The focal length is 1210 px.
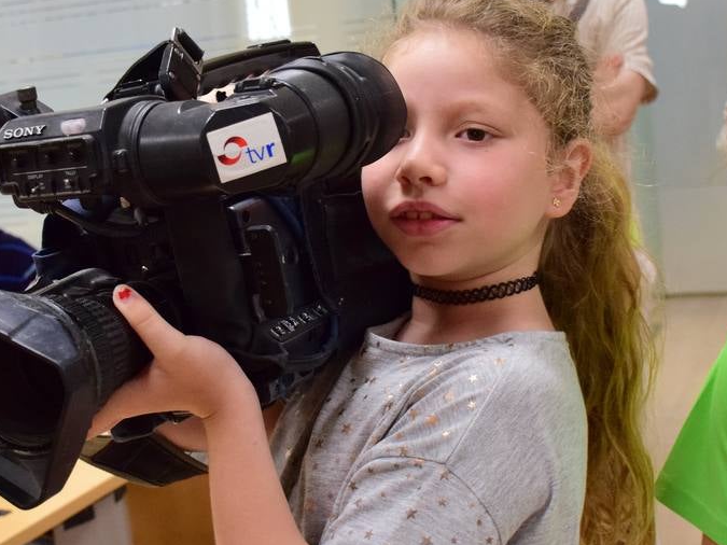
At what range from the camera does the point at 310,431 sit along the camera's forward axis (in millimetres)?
960

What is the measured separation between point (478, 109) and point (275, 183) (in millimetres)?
209

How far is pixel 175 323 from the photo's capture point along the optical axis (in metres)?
0.86

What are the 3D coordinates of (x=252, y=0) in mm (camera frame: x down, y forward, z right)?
(-787, 3468, -321)

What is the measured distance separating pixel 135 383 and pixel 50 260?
0.13 metres

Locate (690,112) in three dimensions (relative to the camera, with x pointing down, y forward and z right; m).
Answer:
(-0.49, 3.69, 0.99)

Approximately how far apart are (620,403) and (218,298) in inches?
16.6

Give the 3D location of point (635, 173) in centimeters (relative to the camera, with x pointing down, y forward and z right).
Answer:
(-19, 231, 52)

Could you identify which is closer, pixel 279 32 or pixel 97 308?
pixel 97 308

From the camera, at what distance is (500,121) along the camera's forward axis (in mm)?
924

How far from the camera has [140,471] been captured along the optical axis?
40.3 inches

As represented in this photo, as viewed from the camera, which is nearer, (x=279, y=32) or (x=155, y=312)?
(x=155, y=312)

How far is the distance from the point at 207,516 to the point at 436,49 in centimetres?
193

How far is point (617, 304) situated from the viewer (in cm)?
110

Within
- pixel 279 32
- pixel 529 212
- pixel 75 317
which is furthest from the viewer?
pixel 279 32

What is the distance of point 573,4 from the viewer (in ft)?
8.40

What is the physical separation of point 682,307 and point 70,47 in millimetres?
2023

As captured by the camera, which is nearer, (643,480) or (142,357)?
(142,357)

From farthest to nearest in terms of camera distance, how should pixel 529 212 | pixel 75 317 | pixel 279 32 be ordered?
pixel 279 32 → pixel 529 212 → pixel 75 317

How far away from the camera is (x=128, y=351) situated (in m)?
0.80

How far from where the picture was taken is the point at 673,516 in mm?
3318

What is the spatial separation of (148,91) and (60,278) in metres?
0.15

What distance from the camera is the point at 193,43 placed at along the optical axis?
0.91 meters
